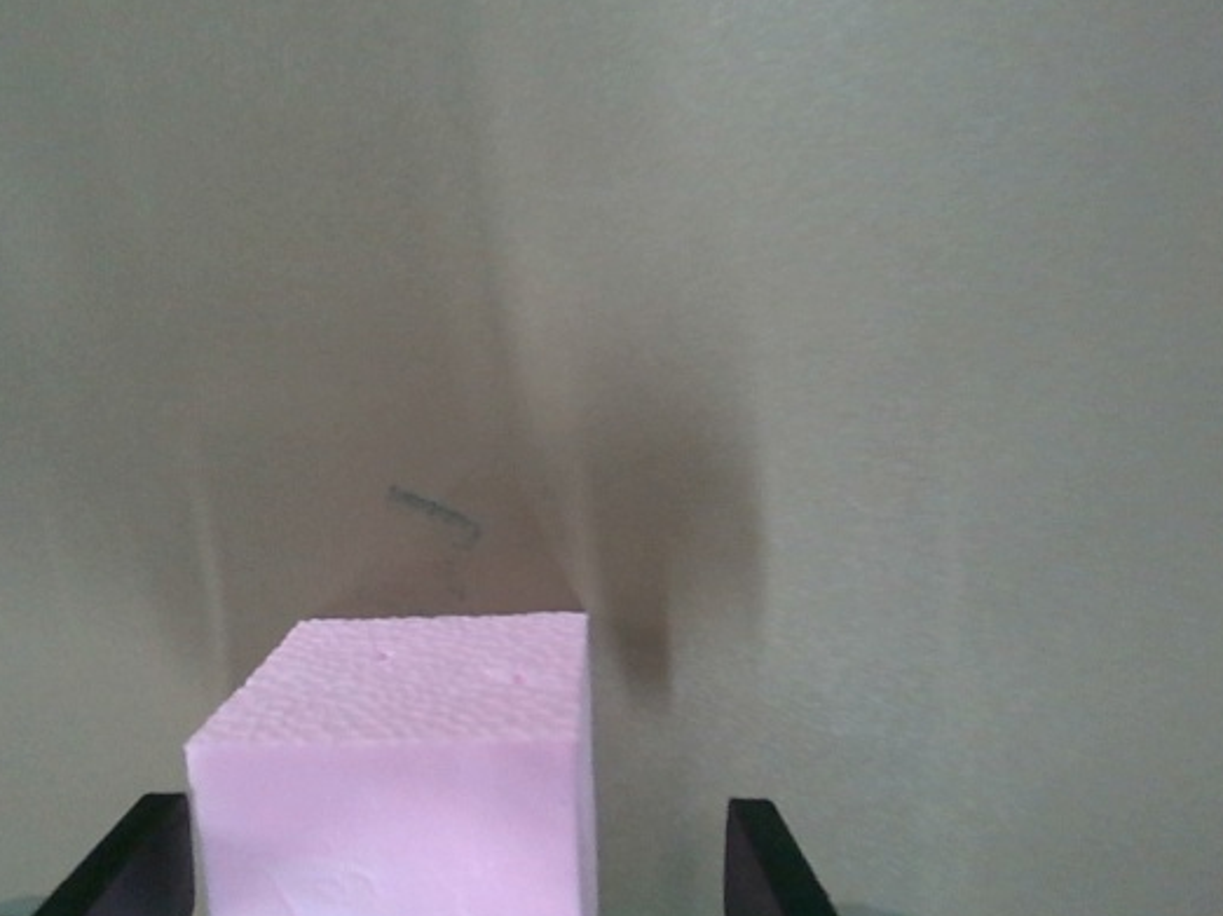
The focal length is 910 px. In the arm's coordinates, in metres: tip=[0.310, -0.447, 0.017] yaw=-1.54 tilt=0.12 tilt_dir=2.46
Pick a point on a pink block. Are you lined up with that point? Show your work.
Pink block: at (397, 849)
Going straight down, the gripper lands at: (458, 849)
Gap right in the image ≈ -0.003 m
Gap up in the image ≈ 0.022 m
Image right, in the arm's axes = (cos(yaw), sin(yaw)) = (cos(-1.54), sin(-1.54)) = (0.031, -1.000)
Image up, in the arm's axes = (-sin(yaw), cos(yaw)) = (1.000, 0.031)
Move = gap right * image right + gap up * image up = -0.003 * (0.031, -1.000) + 0.022 * (1.000, 0.031) = (0.022, 0.004) m
Goal = tip + move = (0.310, -0.447) + (0.022, 0.004) = (0.332, -0.443) m
Length of the move = sqrt(0.022^2 + 0.004^2) = 0.022 m
Lined up (within 0.02 m)? 0.022 >= 0.02, so no
